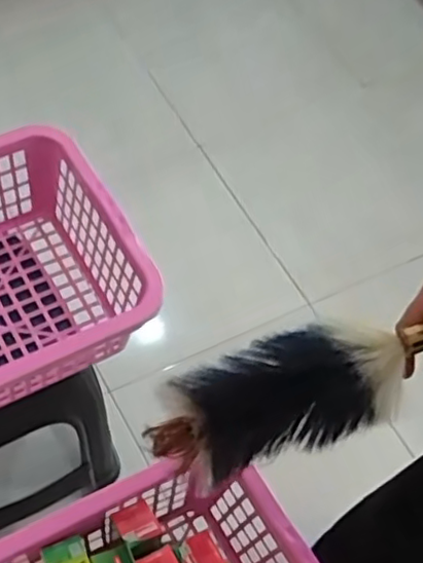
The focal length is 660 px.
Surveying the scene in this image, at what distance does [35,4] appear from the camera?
182.0cm

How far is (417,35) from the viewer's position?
2.048 meters

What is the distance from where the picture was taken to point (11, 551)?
1.929 feet

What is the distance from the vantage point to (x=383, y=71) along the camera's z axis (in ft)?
6.750

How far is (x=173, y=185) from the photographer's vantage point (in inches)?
72.56

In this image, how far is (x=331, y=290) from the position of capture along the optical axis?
60.49 inches

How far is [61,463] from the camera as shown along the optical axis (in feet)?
3.979

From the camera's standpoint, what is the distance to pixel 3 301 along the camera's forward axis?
0.871m

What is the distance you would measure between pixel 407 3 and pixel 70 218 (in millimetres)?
1472

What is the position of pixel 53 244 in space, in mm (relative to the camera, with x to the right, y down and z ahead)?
(-227, -50, 939)

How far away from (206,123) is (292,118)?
0.240 metres

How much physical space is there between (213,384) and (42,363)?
26.9 cm

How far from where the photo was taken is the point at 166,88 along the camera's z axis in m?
1.937

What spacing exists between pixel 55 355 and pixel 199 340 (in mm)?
735

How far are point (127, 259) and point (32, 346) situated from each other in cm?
17.4

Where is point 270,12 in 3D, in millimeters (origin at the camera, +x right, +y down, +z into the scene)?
(141, -717, 2069)

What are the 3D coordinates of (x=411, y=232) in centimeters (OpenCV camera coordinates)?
(44.5, -9.3, 165.0)
